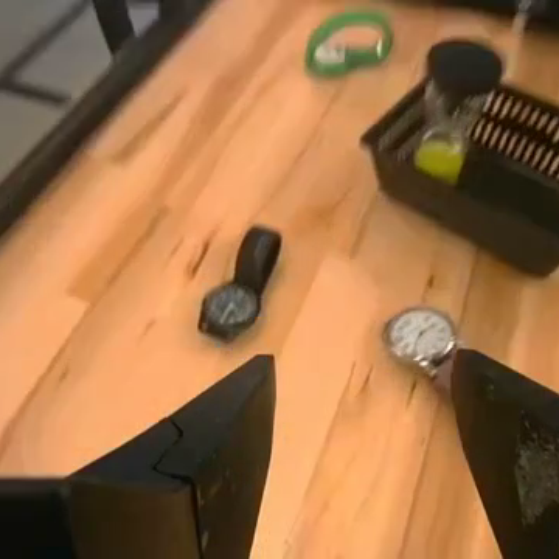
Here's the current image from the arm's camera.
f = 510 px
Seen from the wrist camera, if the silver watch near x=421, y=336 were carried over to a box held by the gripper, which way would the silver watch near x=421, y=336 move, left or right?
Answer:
Left.
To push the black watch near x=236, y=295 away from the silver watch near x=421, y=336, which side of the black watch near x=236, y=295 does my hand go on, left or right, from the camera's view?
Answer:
Right.
